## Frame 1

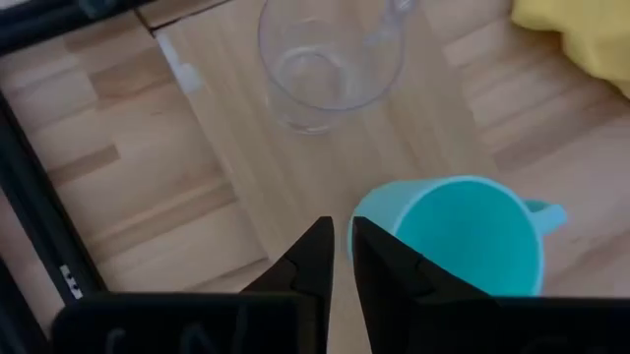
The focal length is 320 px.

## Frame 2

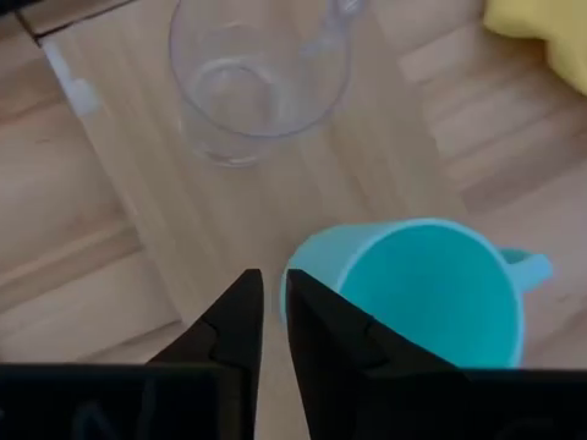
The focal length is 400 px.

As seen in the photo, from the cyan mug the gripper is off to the left.
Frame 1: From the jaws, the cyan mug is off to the right as seen in the photo.
